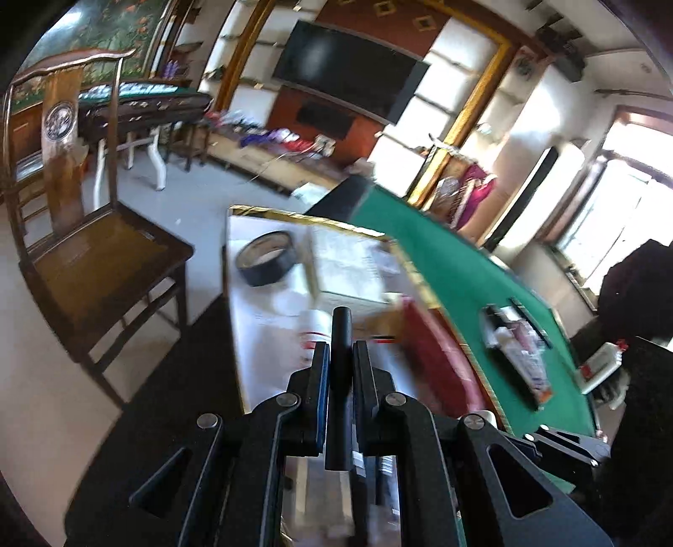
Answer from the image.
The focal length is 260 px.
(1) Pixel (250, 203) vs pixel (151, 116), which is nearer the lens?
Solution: pixel (151, 116)
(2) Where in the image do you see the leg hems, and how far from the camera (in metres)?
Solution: I can't see the leg hems here.
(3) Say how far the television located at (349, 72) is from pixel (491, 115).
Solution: 1.2 m
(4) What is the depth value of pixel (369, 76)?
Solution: 1.6 m
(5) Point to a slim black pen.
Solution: (342, 324)
